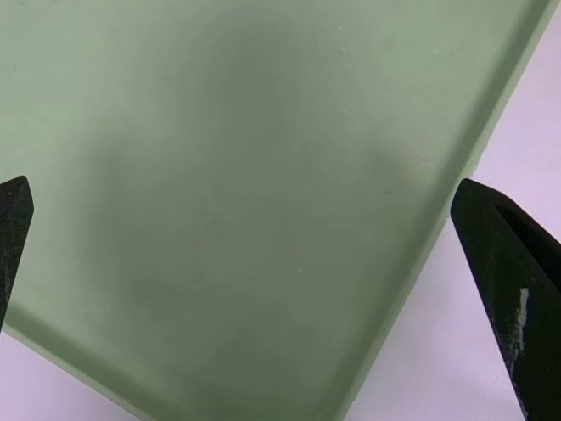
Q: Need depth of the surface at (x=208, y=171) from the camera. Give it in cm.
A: 20.3 centimeters
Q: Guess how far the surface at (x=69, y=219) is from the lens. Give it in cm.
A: 20.1 centimeters
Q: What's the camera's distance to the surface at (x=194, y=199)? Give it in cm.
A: 20.2 centimeters
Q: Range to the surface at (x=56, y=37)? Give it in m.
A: 0.215 meters
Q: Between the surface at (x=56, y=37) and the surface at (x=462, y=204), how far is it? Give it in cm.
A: 17.4 centimeters
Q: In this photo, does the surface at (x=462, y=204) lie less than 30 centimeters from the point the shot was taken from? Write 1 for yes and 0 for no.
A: 1
